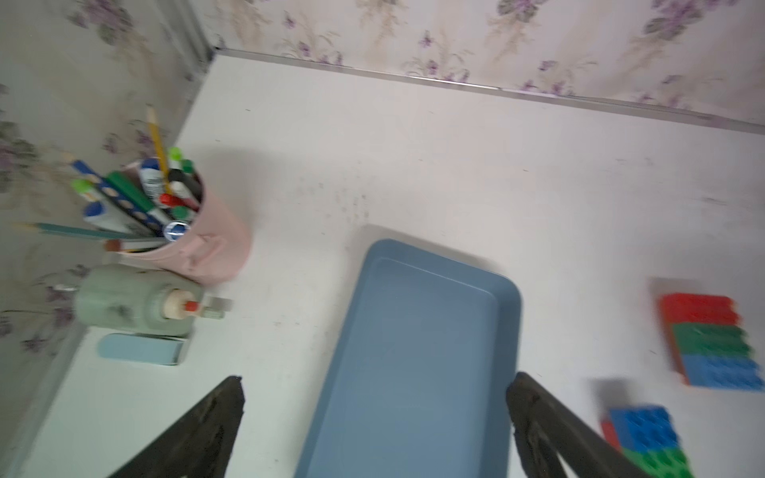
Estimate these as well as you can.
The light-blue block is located 29.8 cm from the end effector's fingertips.
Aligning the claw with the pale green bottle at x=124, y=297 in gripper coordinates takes 22.4 cm left and 6.5 cm down.
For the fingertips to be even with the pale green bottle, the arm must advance 12.6 cm.
